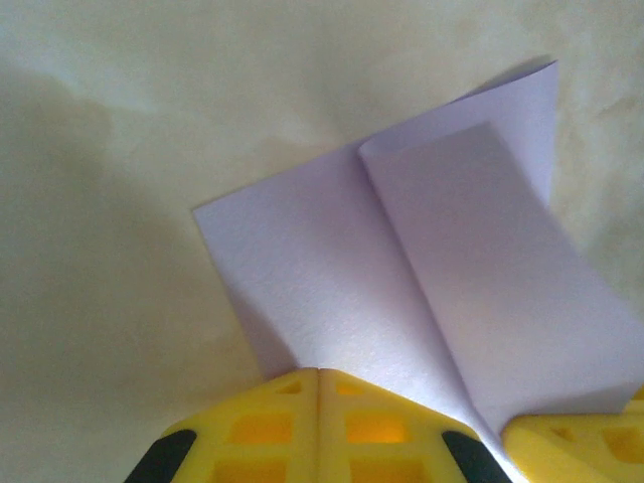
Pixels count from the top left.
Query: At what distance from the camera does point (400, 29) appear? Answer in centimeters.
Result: Depth: 7.6 cm.
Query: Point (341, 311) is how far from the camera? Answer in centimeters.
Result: Point (341, 311) sits about 9.1 cm away.
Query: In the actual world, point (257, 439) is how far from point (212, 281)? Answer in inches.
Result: I get 1.2 in.
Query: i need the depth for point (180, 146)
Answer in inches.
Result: Maybe 2.5 in.
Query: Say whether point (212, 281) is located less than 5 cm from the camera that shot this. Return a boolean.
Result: false
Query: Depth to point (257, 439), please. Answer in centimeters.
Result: About 7.3 cm.
